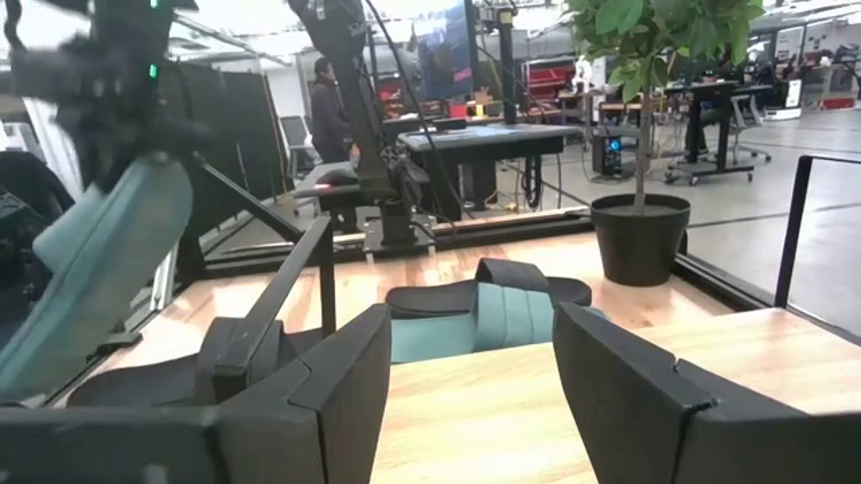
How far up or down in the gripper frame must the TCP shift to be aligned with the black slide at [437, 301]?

It's 184 millimeters down in the gripper's frame.

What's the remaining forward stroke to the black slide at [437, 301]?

Roughly 356 millimeters ahead of the tips.

